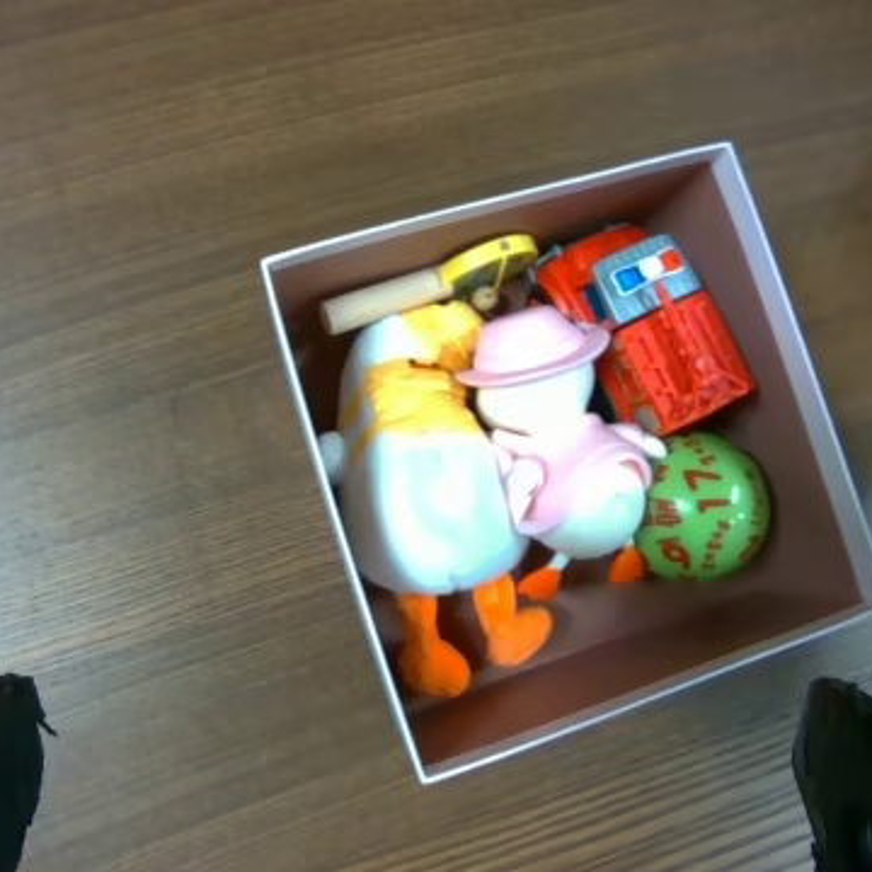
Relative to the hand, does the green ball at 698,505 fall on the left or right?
right
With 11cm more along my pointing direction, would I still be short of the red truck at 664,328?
Yes
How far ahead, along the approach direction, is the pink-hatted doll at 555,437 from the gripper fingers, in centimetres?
About 21.1cm.
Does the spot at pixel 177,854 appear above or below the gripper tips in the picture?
In the picture, the spot at pixel 177,854 is below the gripper tips.
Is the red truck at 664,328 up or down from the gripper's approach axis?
Go down.
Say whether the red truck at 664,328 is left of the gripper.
No
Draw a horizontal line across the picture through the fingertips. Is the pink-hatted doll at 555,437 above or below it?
In the picture, the pink-hatted doll at 555,437 is above the fingertips.
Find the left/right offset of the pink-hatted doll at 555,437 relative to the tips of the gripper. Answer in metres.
Close to 0.053m to the right.
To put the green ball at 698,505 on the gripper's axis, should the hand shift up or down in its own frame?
It's down.
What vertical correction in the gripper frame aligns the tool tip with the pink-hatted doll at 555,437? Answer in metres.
It's 0.065m down.
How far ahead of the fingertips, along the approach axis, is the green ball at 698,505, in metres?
0.203m along the approach axis.
